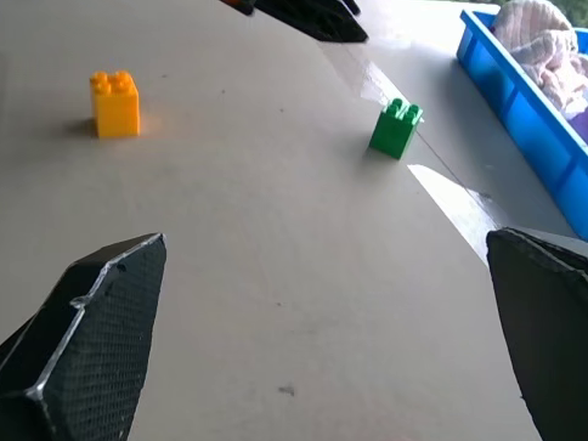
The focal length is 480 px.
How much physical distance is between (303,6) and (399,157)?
0.147 metres

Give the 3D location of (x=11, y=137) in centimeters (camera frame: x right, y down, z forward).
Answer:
(-20.2, -5.9, 33.7)

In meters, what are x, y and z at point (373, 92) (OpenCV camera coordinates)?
(0.080, -0.128, 0.476)

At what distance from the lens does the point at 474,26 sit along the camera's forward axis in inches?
20.41

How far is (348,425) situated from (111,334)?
0.605 feet

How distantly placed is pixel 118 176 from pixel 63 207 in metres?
0.042

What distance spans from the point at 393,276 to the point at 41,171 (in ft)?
0.792

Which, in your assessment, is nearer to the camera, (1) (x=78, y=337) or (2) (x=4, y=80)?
(1) (x=78, y=337)

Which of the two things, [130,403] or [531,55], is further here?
[531,55]

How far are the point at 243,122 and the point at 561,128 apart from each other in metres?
0.254

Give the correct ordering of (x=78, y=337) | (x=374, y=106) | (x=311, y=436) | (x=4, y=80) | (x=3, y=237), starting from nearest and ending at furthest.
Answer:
(x=78, y=337), (x=311, y=436), (x=3, y=237), (x=4, y=80), (x=374, y=106)

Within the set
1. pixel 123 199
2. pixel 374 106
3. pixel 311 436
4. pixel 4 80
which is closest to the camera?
pixel 311 436

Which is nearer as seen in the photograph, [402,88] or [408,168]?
[408,168]

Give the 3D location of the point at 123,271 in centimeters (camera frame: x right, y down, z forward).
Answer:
(-2.8, 0.8, 8.0)

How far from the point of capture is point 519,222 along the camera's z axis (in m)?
0.369

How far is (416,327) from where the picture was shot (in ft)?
0.913

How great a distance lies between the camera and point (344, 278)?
296 millimetres

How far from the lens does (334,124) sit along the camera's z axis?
0.422 m

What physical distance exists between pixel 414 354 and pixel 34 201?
0.246 m

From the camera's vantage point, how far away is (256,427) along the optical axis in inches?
8.87

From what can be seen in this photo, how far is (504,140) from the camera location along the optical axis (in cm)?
45.2

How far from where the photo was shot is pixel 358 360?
258mm

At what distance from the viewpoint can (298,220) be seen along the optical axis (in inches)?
12.86
